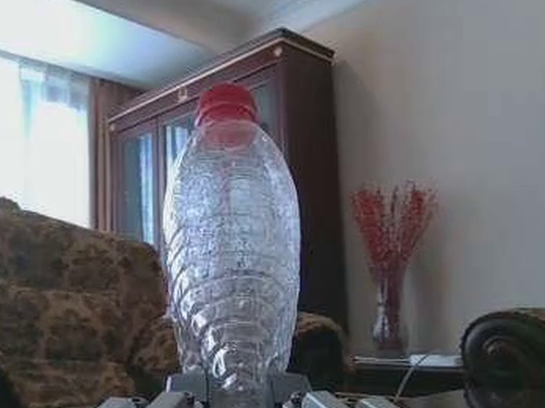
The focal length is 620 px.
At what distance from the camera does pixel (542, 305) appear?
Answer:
96.5 in
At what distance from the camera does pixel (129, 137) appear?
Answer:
152.6 in
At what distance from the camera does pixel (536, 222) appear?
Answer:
99.5 in
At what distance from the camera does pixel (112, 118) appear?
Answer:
155.8 in
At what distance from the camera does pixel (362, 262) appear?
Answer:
120.2 in
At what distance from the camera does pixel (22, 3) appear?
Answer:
120.4 in
